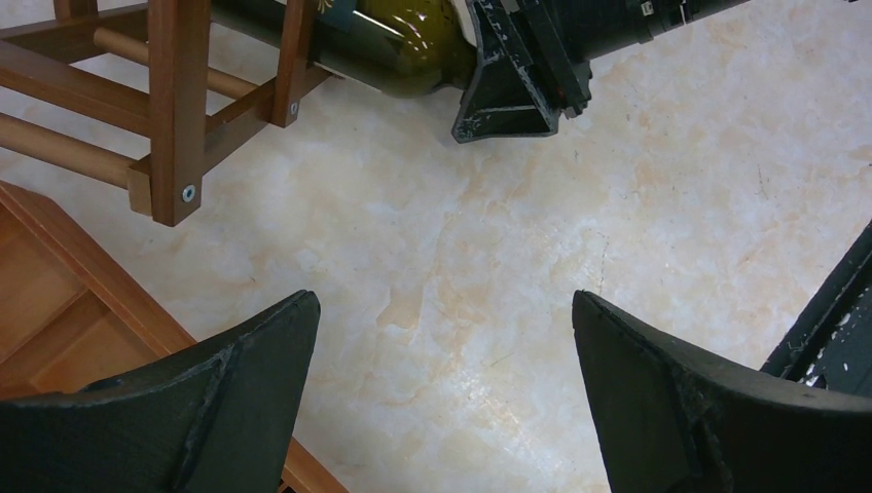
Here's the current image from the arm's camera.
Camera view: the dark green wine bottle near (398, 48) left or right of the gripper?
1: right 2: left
2
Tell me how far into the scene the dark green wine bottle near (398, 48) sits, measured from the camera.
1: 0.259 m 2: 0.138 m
1
